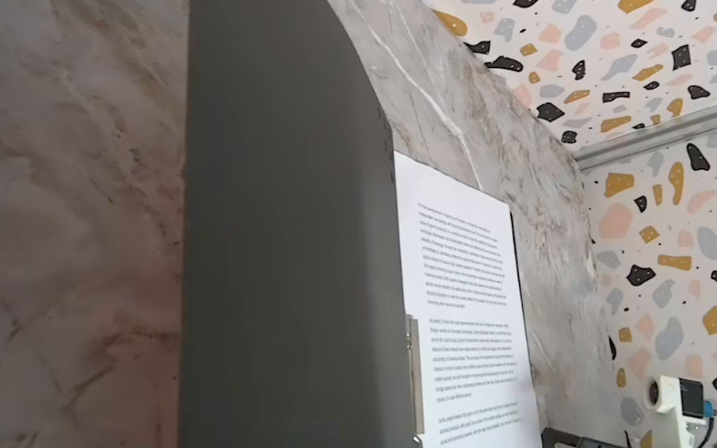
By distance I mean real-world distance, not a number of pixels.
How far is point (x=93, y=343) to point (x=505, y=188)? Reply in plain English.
Around 442 millimeters.

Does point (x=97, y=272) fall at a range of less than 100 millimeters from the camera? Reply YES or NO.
NO

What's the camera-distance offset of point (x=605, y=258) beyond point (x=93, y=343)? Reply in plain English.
Around 623 millimeters deeper.

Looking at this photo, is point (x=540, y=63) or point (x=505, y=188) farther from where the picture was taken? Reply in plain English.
Point (x=540, y=63), it's more distant.

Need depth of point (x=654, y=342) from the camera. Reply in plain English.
Approximately 773 millimeters.

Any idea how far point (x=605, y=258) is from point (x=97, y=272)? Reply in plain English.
Around 805 millimeters, point to point.

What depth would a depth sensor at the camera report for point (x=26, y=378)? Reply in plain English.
Depth: 203 millimeters.

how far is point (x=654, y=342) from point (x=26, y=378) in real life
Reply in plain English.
My estimate is 816 millimeters.

